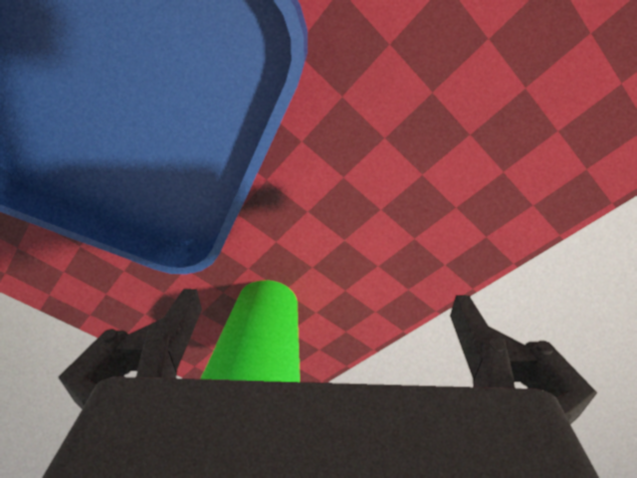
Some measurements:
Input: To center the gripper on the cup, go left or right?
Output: left
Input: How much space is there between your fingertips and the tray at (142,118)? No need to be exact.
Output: 0.19 m
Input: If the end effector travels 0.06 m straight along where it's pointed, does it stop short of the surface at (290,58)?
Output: yep
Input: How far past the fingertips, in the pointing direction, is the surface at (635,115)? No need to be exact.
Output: 0.14 m
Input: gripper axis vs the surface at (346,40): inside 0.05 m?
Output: nope
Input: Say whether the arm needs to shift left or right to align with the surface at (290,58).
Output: left
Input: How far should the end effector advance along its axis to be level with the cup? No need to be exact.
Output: 0.07 m
